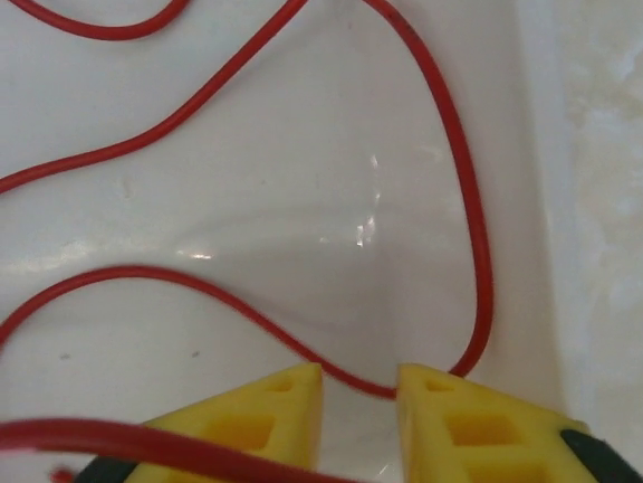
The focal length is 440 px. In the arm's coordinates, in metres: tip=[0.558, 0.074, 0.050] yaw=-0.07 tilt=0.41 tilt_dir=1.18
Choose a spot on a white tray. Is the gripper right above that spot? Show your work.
White tray: at (306, 192)
Going straight down, the gripper lands at: (344, 338)
Gap right in the image ≈ -0.011 m
Gap up in the image ≈ 0.040 m
Image right, in the arm's axes = (cos(yaw), sin(yaw)) = (cos(-0.07), sin(-0.07)) = (0.998, -0.070)
Image up, in the arm's axes = (-sin(yaw), cos(yaw)) = (0.070, 0.998)
Move = gap right × image right + gap up × image up = -0.011 × (0.998, -0.070) + 0.040 × (0.070, 0.998) = (-0.008, 0.041) m
Goal = tip + move = (0.558, 0.074) + (-0.008, 0.041) = (0.550, 0.115) m
Length of the move = √((-0.008)² + 0.041²) = 0.042 m
Lined up (within 0.02 m)? 0.042 ≥ 0.02, so no
